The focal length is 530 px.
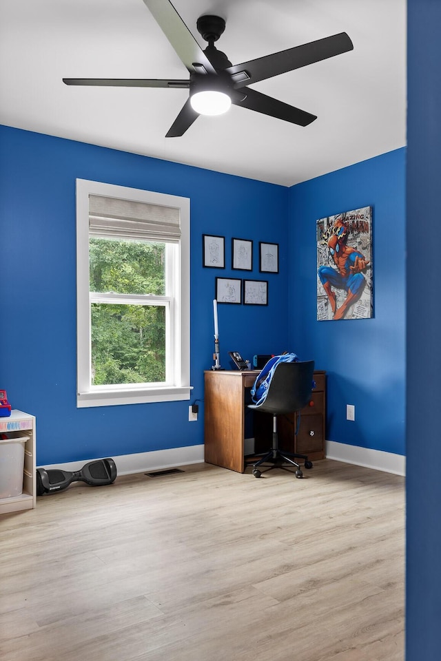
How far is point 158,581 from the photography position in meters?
2.25

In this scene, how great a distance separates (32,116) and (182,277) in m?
1.65

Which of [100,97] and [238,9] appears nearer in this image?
[238,9]

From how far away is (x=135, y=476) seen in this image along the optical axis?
4.03 meters

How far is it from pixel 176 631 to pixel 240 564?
1.99 feet

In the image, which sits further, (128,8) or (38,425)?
(38,425)

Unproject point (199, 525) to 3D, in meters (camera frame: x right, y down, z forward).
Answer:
(-0.12, 1.08, 2.94)

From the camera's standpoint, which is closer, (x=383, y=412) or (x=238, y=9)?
(x=238, y=9)

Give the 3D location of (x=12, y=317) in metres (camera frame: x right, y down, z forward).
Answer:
(-1.43, -0.09, 3.63)

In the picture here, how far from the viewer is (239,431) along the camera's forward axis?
4090 millimetres

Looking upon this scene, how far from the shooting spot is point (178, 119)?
9.45ft

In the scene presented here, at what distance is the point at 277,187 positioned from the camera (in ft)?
16.8

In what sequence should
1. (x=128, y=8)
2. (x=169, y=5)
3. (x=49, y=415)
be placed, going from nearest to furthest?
(x=169, y=5), (x=128, y=8), (x=49, y=415)

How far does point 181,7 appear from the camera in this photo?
2.35 meters

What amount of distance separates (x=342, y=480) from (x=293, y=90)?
2.67m

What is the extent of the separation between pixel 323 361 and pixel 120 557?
9.12 ft

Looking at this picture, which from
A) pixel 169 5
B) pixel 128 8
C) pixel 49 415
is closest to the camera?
pixel 169 5

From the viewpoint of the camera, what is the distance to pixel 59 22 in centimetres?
243

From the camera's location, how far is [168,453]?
14.2 feet

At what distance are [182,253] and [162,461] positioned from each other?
1.73m

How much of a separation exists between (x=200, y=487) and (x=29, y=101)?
2757 millimetres

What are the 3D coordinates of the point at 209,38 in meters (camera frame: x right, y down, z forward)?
(-0.05, -1.39, 2.52)

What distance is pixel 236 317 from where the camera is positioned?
15.7ft
